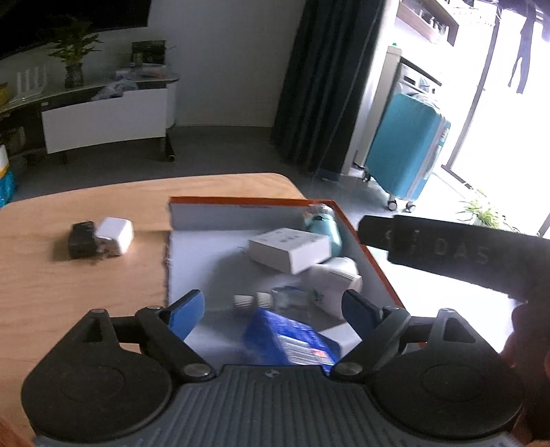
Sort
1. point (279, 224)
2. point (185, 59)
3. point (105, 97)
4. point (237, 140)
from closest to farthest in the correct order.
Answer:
1. point (279, 224)
2. point (105, 97)
3. point (185, 59)
4. point (237, 140)

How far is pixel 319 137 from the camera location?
43.32 inches

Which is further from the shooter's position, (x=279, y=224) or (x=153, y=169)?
(x=153, y=169)

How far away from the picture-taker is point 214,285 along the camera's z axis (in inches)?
9.81

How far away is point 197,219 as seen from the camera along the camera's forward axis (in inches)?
11.60

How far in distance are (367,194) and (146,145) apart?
1170 millimetres

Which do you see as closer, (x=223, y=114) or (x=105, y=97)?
(x=105, y=97)

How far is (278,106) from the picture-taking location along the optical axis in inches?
50.89

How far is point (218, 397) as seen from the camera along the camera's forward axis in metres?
0.051

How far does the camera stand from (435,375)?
52 millimetres

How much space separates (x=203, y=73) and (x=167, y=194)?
1.102 meters

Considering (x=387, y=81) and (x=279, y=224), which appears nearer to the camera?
(x=279, y=224)

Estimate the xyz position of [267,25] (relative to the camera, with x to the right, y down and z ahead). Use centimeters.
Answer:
(-4.1, -111.4, 99.5)

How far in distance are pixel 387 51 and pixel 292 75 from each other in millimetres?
540

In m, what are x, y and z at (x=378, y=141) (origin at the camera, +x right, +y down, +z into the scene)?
(0.550, -0.534, 1.243)

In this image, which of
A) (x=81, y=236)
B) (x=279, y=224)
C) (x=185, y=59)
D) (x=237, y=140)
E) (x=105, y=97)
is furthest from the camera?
(x=237, y=140)

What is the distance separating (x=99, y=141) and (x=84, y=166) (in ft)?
0.857

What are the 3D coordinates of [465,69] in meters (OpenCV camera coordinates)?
(1.589, -1.445, 1.365)

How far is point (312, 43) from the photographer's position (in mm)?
977

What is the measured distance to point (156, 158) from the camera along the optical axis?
108.6 centimetres

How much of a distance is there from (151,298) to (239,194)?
0.218m

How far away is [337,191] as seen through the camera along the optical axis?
3.972 feet

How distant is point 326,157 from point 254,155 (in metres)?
0.366
